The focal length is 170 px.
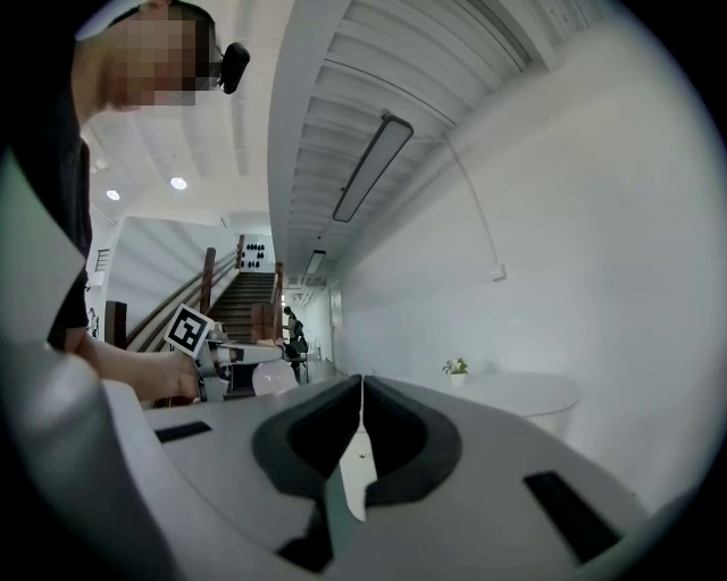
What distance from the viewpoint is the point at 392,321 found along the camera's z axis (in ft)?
6.247

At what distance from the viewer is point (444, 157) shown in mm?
1207

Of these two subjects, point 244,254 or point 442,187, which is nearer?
point 442,187

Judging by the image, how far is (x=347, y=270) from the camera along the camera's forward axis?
3.357 meters

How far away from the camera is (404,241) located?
1.744 meters

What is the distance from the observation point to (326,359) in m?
4.706

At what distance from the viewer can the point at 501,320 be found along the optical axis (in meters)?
0.857

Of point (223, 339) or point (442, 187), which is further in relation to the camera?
point (442, 187)

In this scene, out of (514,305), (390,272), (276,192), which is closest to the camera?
(514,305)

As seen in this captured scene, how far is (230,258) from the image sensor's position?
12.783ft

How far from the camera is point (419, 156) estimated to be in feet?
4.648

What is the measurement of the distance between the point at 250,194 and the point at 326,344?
4.534 m

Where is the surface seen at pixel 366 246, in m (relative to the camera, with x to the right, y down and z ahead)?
(0.014, -0.656, 2.584)

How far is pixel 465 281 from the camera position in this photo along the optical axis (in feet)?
3.628

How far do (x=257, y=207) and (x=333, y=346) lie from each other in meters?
4.395

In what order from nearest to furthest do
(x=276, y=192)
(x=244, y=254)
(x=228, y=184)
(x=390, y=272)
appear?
(x=276, y=192), (x=390, y=272), (x=228, y=184), (x=244, y=254)

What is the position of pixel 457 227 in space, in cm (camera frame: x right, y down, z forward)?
(68.9, -46.7, 116.2)

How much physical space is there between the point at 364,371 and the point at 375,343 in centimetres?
64.6

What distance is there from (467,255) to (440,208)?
1.660 ft

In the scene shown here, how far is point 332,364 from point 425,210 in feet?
13.557

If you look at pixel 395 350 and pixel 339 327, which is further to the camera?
pixel 339 327

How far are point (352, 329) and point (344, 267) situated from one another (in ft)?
4.224

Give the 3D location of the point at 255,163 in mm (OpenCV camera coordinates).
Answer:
(-2356, -2687, 2806)
